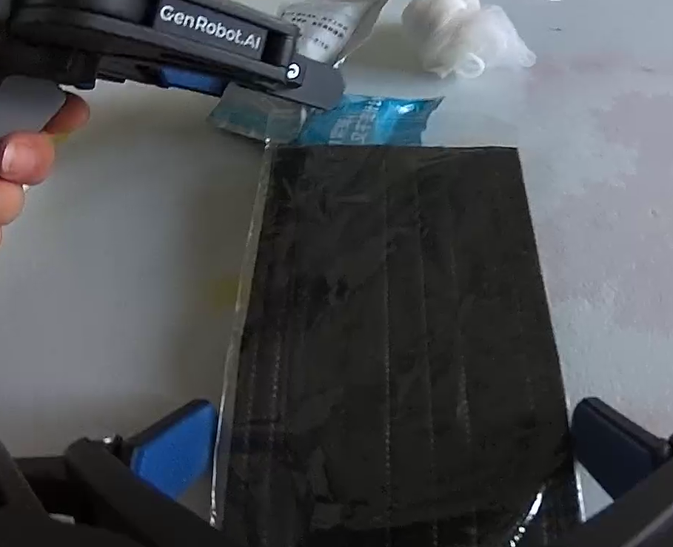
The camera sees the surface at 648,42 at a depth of 29.2 cm.
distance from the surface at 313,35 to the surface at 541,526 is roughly 21.7 cm
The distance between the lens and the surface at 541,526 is 11.8 cm.
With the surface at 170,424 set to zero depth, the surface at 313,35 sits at 11.6 cm.
